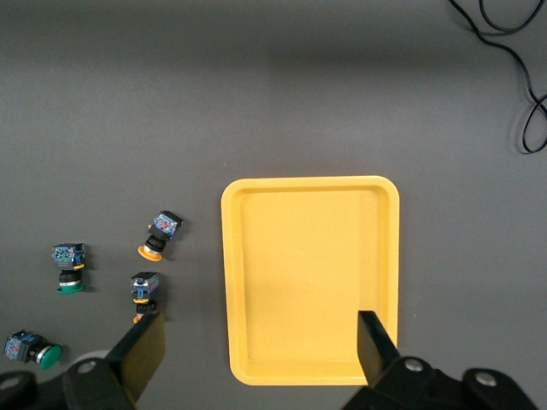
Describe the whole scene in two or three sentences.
An empty yellow tray with rounded corners lies on a plain grey surface. To its left are four small dark objects with patterned ends, some with orange and some with green at the other end. A black cable curls in the upper right corner, and dark gripper fingers reach in from the bottom.
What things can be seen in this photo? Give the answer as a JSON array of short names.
["yellow tray", "four small dark objects with patterned ends and orange or green ends", "black cable", "two black gripper fingers", "grey surface"]
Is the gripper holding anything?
No, the gripper's fingers are open with nothing held between them.
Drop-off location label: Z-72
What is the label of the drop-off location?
Z-72
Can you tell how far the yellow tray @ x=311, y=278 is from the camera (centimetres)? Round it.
Roughly 54 cm.
